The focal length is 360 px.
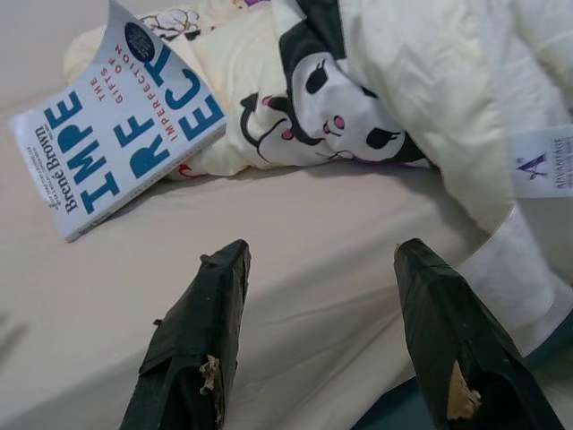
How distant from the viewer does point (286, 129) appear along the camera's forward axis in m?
0.290

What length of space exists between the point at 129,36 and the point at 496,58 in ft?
0.966

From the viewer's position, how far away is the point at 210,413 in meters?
0.066

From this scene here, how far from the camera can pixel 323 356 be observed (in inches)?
10.65

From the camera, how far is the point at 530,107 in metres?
0.199

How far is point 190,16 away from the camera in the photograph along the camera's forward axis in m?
0.786

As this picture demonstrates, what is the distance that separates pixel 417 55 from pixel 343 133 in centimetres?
7.7

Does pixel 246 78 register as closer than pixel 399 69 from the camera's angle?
No

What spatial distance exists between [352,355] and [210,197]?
177 millimetres

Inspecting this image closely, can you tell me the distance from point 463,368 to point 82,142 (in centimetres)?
38.1

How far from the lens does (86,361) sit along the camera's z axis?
0.231 metres

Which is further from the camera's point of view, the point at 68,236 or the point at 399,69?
the point at 68,236

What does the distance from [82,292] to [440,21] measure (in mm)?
309

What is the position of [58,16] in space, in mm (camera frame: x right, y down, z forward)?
(-497, -421, 789)

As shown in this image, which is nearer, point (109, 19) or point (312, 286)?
point (312, 286)

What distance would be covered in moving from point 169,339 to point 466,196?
210mm

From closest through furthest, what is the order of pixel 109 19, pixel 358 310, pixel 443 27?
pixel 443 27 < pixel 358 310 < pixel 109 19

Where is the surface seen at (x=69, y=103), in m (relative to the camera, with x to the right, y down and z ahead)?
(-0.219, -0.108, 0.365)

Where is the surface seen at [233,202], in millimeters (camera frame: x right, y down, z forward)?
(-46, -7, 315)

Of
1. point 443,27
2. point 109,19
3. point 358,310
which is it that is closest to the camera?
point 443,27

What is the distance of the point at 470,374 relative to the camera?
0.204 feet

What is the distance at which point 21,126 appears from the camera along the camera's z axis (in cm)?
36.5

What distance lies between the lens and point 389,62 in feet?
0.744
